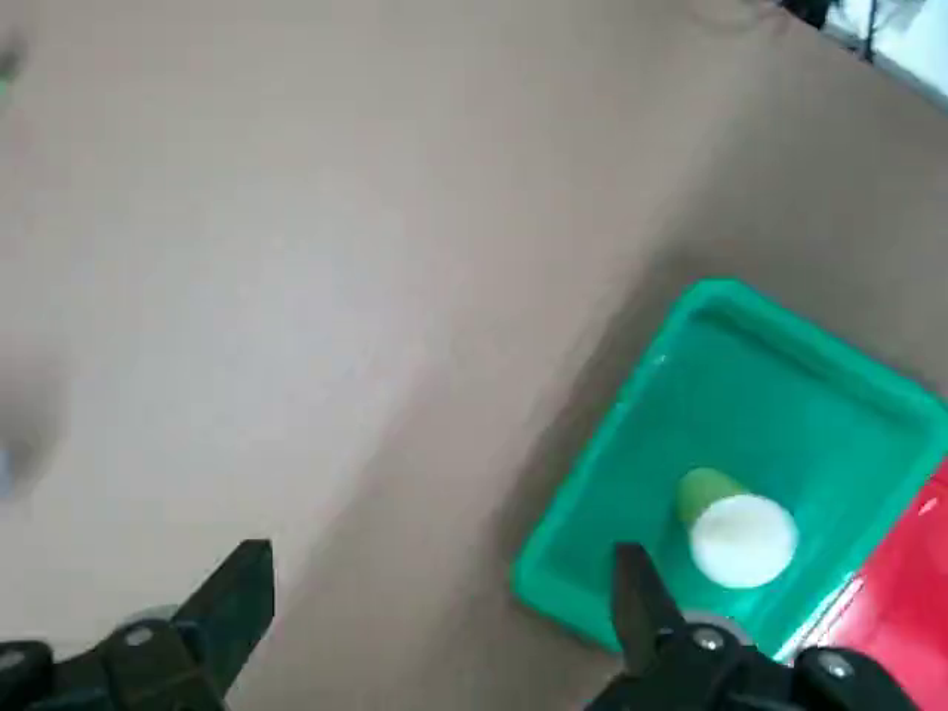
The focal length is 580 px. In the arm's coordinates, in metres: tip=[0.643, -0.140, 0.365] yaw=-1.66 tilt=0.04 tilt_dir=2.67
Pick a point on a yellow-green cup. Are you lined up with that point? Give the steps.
Yellow-green cup: pixel (729, 531)
Going straight down, the gripper lands at: (479, 359)
Error right in the picture ≈ 0.173 m
Error up in the picture ≈ -0.103 m
Picture right, in the arm's axes = (cos(yaw), sin(yaw)) = (cos(-1.66), sin(-1.66)) = (-0.089, -0.996)
Picture up, in the arm's axes = (-sin(yaw), cos(yaw)) = (0.996, -0.089)
Move = error right × picture right + error up × picture up = 0.173 × (-0.089, -0.996) + (-0.103) × (0.996, -0.089) = (-0.118, -0.163) m
New position = tip + move = (0.643, -0.140) + (-0.118, -0.163) = (0.525, -0.303) m
Length of the move = √((-0.118)² + (-0.163)²) = 0.201 m
Lined up (within 0.02 m)? 0.201 ≥ 0.02, so no
